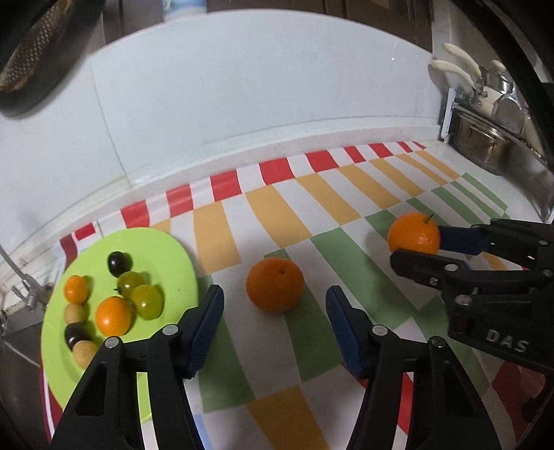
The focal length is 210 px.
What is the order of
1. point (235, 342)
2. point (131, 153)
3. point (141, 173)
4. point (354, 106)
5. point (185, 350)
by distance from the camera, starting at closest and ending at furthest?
point (185, 350)
point (235, 342)
point (131, 153)
point (141, 173)
point (354, 106)

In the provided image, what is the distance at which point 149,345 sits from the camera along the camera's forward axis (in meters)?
0.062

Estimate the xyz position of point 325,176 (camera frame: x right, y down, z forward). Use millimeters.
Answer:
(71, -83, 285)

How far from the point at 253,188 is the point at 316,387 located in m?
0.237

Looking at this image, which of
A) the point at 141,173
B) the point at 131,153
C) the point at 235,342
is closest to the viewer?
the point at 235,342

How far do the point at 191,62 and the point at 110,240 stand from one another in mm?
235

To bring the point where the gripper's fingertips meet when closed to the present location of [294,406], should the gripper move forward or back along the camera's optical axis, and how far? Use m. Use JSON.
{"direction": "back", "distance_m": 0.029}

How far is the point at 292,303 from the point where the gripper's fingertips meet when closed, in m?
0.020

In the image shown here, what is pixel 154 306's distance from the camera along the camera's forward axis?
140mm

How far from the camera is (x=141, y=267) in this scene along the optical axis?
0.183 meters

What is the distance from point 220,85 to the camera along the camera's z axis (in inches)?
8.32

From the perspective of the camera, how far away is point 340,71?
248 mm

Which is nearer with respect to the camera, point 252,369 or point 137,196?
point 252,369

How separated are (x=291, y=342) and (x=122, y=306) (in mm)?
136

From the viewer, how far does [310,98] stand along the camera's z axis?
0.268 meters

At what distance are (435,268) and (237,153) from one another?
26.2cm

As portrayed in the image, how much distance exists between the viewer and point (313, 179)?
11.06 inches

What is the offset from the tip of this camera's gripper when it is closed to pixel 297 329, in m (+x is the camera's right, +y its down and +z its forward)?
(0.017, 0.033, 0.011)

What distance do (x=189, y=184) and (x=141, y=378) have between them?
0.235 metres

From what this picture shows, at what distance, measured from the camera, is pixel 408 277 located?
112 millimetres

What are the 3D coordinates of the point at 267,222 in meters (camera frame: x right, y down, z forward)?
(-0.008, -0.014, 0.226)

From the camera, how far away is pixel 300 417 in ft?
0.314

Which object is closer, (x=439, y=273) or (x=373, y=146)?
(x=439, y=273)

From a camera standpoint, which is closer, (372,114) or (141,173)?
(141,173)

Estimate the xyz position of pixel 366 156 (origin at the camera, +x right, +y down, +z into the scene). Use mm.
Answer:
(156, -133, 320)

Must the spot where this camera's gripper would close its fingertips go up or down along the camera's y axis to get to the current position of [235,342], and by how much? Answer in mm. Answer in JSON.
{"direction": "down", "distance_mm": 42}

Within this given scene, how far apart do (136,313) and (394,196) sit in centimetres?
31.7
